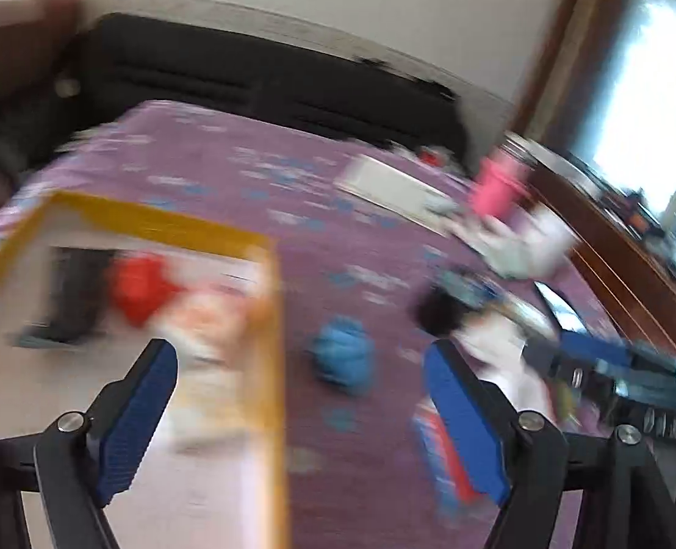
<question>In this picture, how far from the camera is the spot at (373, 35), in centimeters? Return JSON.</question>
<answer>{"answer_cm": 151}</answer>
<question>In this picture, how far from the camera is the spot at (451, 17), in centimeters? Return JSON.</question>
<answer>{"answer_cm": 148}</answer>
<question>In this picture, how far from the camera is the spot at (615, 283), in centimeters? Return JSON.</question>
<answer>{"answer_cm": 96}</answer>
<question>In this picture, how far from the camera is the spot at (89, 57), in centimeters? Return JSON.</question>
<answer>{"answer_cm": 112}</answer>
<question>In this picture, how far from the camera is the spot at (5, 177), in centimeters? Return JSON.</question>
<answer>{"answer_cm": 86}</answer>
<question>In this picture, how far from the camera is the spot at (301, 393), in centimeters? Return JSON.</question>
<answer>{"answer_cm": 28}</answer>
